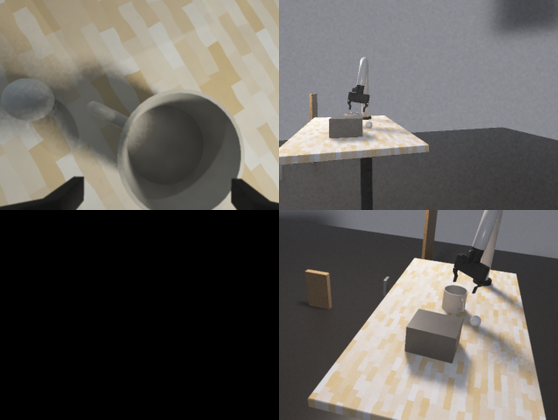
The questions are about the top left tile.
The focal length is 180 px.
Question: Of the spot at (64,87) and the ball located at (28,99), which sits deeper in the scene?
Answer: the spot at (64,87)

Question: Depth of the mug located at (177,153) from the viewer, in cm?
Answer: 19.6 centimeters

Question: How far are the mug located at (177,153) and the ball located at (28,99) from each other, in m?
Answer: 0.150 meters

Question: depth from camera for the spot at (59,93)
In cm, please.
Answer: 20.7 centimeters

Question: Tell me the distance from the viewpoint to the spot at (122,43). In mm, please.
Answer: 215 millimeters

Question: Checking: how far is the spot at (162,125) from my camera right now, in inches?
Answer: 7.9 inches

